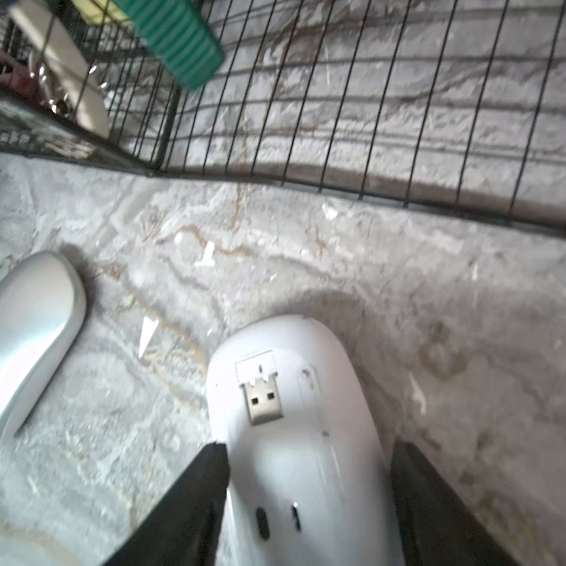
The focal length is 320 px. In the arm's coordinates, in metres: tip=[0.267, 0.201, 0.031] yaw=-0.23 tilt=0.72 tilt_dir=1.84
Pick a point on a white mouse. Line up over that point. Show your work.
White mouse: pixel (309, 494)
Spot straight below the gripper: (315, 459)
Offset right in the picture ~ 0.002 m
Offset up in the picture ~ -0.005 m
Picture right, in the arm's axes = (cos(yaw), sin(yaw)) = (cos(-0.23), sin(-0.23)) = (0.974, -0.228)
Picture up, in the arm's axes = (-sin(yaw), cos(yaw)) = (0.228, 0.974)
Move = offset right * picture right + offset up * picture up = 0.002 * (0.974, -0.228) + (-0.005) * (0.228, 0.974) = (0.001, -0.005) m
Target = tip + move = (0.267, 0.201) + (0.001, -0.005) = (0.268, 0.196) m
Distance to move = sqrt(0.001**2 + (-0.005)**2) = 0.005 m
Lined up to begin with (within 0.02 m)? 0.005 < 0.02, so yes
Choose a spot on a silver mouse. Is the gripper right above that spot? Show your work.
Silver mouse: pixel (26, 325)
Spot straight below the gripper: (315, 459)
Offset right in the picture ~ -0.156 m
Offset up in the picture ~ 0.038 m
Picture right, in the arm's axes = (cos(yaw), sin(yaw)) = (cos(-0.23), sin(-0.23)) = (0.974, -0.228)
Picture up, in the arm's axes = (-sin(yaw), cos(yaw)) = (0.228, 0.974)
Move = offset right * picture right + offset up * picture up = -0.156 * (0.974, -0.228) + 0.038 * (0.228, 0.974) = (-0.143, 0.073) m
Target = tip + move = (0.267, 0.201) + (-0.143, 0.073) = (0.124, 0.274) m
Distance to move = sqrt((-0.143)**2 + 0.073**2) = 0.161 m
Lined up (within 0.02 m)? 0.161 >= 0.02, so no
